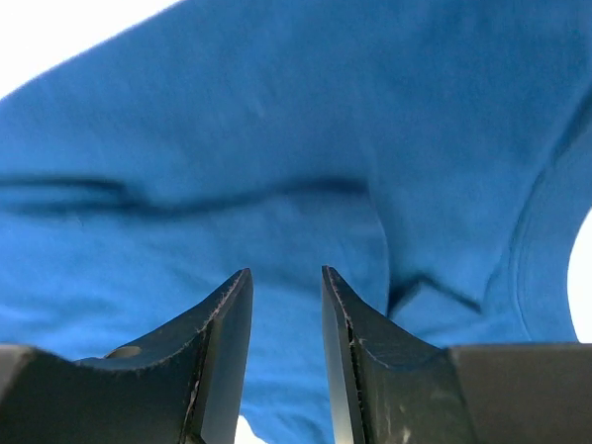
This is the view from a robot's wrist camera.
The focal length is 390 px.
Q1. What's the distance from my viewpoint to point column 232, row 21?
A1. ~13.2 centimetres

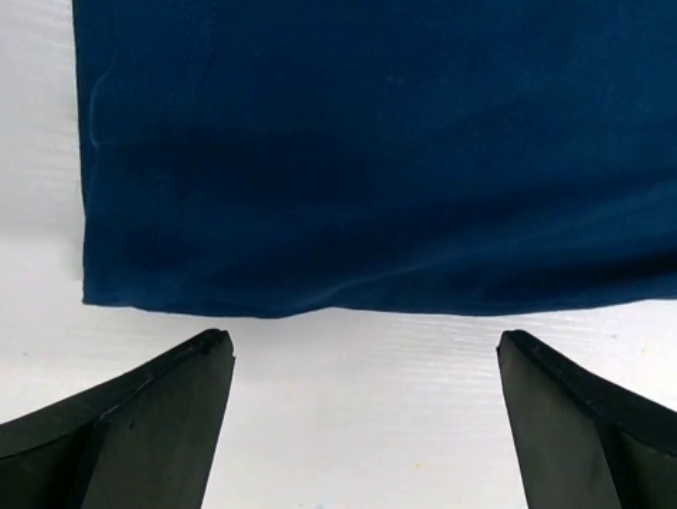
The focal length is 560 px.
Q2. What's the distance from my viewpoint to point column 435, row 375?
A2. ~21.3 centimetres

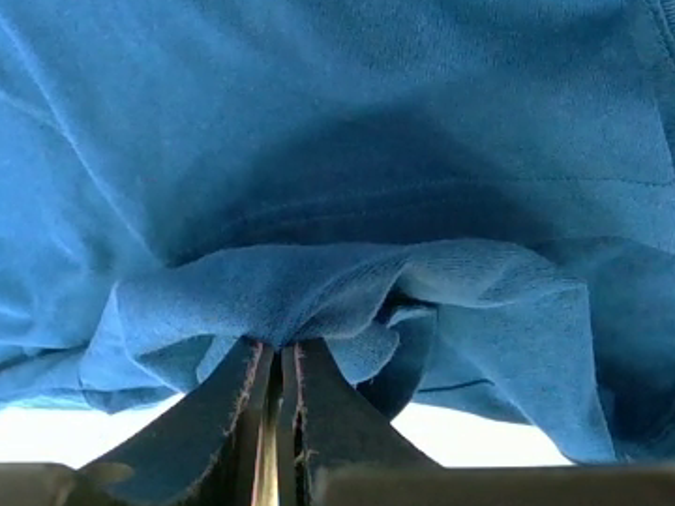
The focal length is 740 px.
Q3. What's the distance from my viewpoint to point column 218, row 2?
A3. ~18.7 centimetres

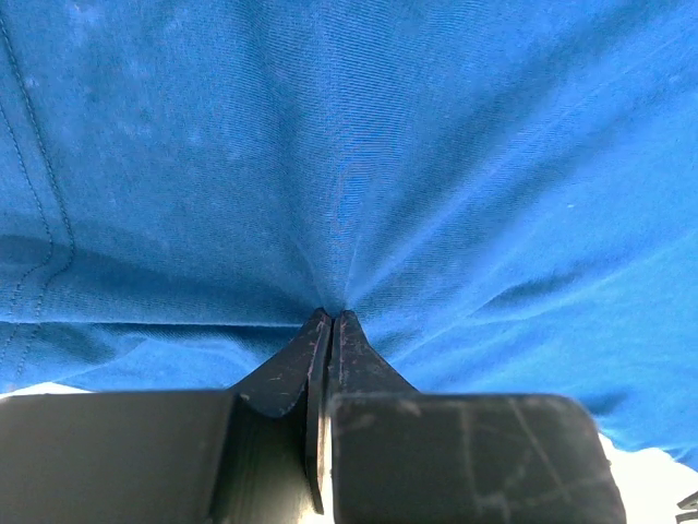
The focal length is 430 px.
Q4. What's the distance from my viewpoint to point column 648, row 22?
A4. ~11.1 centimetres

